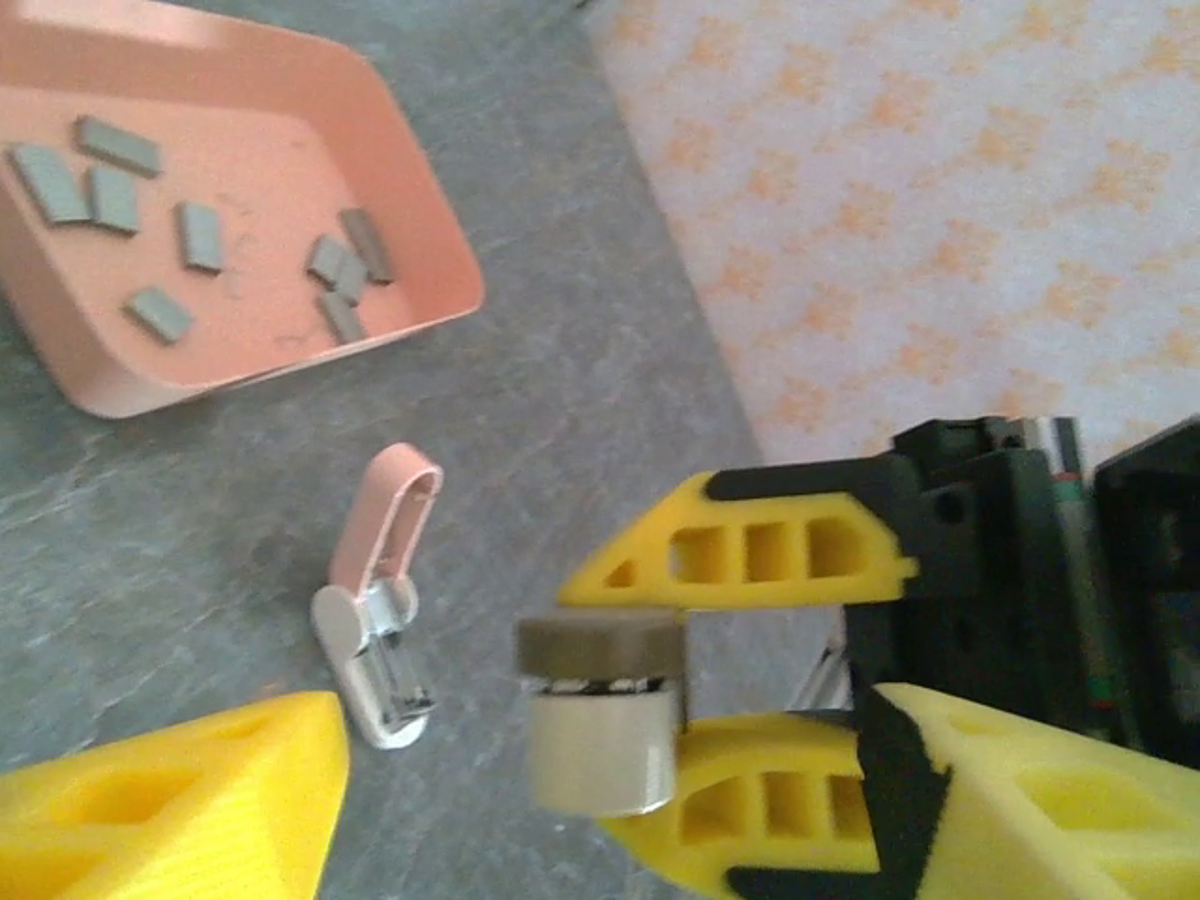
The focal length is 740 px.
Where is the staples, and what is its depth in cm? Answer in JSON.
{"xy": [113, 197], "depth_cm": 25.3}
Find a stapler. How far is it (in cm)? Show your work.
Position in the image: (377, 629)
Endpoints: (316, 594), (417, 598)
Size in pixels = sqrt((417 - 316)^2 + (598 - 594)^2) = 101 px
Actual size ≈ 3.6 cm
Depth = focal length * actual size / size in pixels = 740 * 3.6 / 101 = 26.4 cm
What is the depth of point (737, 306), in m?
0.74
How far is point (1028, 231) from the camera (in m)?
0.61
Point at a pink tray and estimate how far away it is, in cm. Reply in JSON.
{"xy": [422, 246], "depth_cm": 35.1}
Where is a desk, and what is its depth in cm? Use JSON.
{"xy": [565, 415], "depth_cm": 44.8}
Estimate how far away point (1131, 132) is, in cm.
56.4
